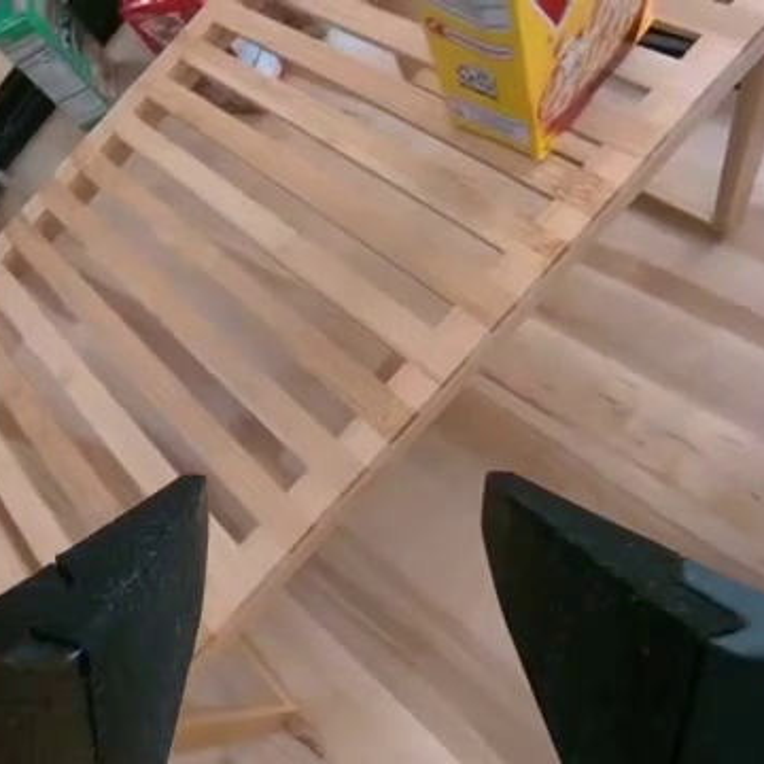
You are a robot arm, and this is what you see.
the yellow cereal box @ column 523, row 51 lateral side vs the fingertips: Right
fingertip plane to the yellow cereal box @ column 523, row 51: 5.5 inches
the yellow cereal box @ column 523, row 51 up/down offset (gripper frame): Up: 3.0 inches
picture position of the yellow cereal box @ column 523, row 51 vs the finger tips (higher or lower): Higher
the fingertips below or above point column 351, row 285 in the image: Below
